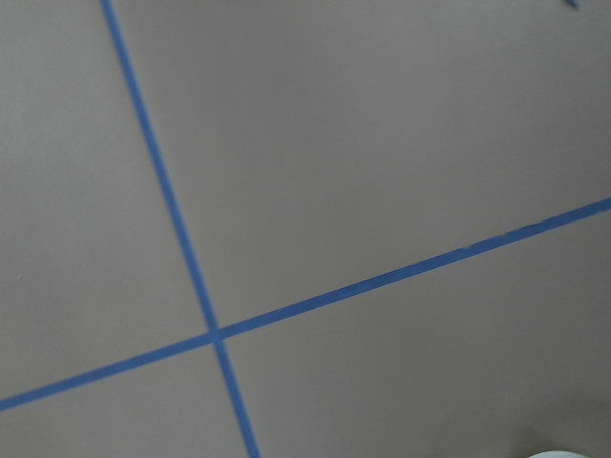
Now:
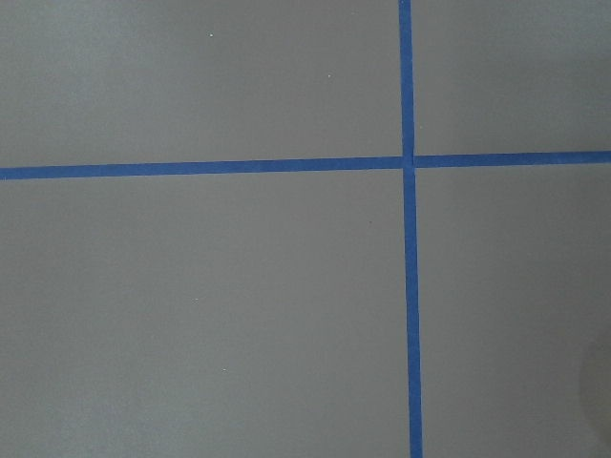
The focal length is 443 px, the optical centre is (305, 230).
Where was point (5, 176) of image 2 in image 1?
out of view
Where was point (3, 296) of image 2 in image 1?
out of view
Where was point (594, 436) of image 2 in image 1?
out of view
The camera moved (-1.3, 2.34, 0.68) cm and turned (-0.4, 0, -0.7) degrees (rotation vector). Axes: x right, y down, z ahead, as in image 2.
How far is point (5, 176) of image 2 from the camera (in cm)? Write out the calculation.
Match in image 1: out of view, so can't triangulate
Depth by eye ~ 38.4 cm
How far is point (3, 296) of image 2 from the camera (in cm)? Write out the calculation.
Match in image 1: out of view, so can't triangulate
Depth by eye ~ 38.2 cm
